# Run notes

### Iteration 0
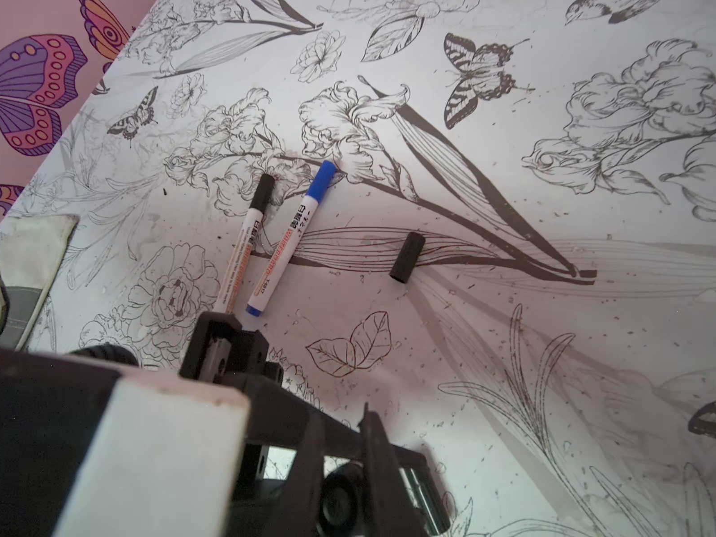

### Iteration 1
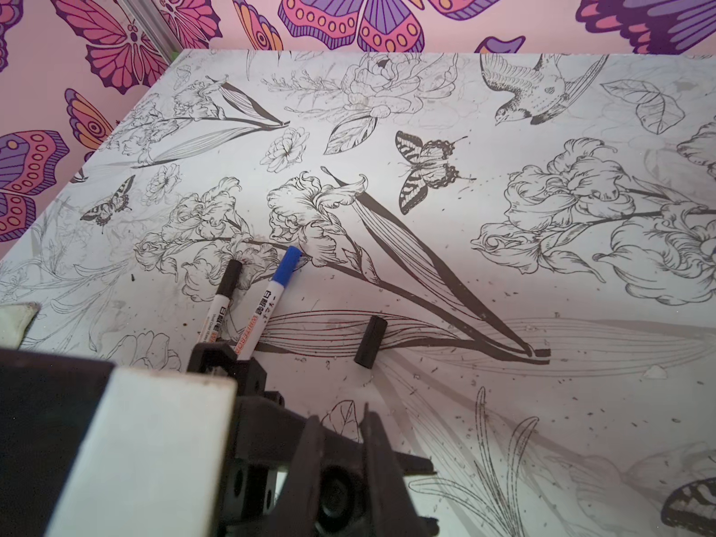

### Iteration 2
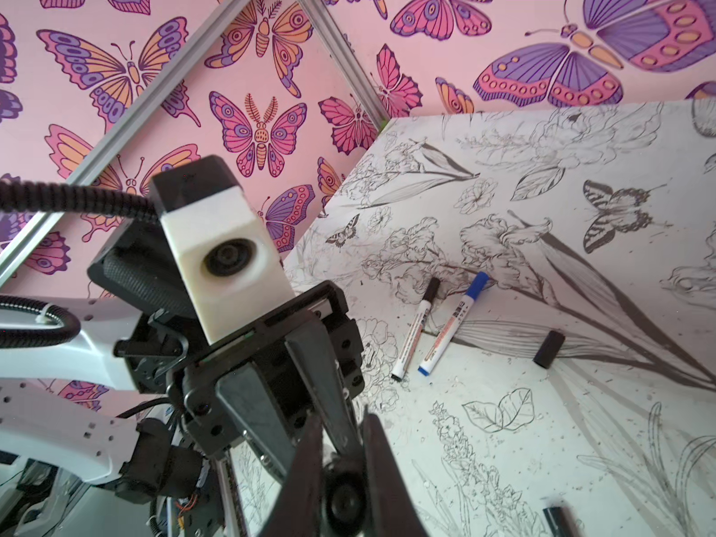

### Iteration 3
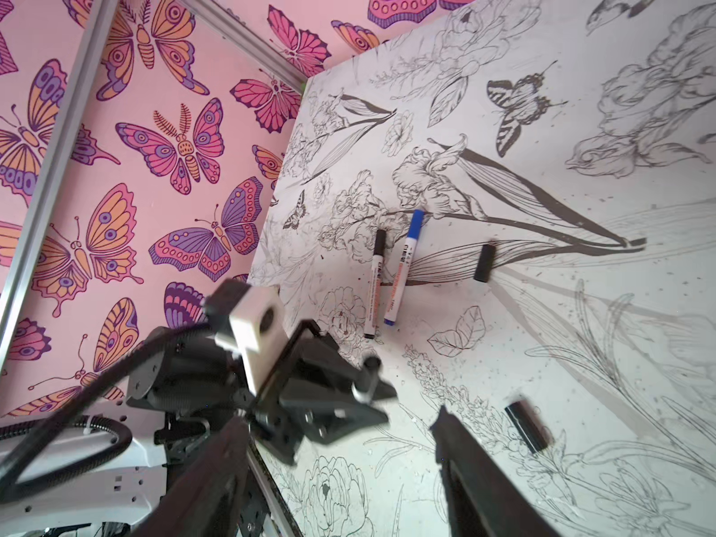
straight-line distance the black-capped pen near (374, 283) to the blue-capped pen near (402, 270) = 4.7 cm
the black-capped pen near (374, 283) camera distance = 40.0 cm
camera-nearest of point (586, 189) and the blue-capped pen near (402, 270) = point (586, 189)
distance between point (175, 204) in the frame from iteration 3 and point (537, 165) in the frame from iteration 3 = 67.7 cm
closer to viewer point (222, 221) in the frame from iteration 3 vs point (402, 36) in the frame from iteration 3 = point (402, 36) in the frame from iteration 3
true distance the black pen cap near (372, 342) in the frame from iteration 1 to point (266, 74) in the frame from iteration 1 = 40.3 cm
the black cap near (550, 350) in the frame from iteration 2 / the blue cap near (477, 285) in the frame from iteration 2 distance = 10.0 cm
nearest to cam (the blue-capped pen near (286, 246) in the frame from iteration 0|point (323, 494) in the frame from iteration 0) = point (323, 494) in the frame from iteration 0
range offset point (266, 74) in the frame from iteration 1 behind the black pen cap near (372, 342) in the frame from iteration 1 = 20.9 cm
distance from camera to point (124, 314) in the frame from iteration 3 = 63.0 cm
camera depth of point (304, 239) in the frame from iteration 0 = 25.6 cm
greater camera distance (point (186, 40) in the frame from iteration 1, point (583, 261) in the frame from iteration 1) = point (186, 40) in the frame from iteration 1
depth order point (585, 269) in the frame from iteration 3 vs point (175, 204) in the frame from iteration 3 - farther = point (175, 204) in the frame from iteration 3
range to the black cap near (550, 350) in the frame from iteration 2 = 29.8 cm
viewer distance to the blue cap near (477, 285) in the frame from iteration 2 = 37.5 cm
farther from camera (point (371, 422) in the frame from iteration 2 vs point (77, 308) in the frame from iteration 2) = point (77, 308) in the frame from iteration 2
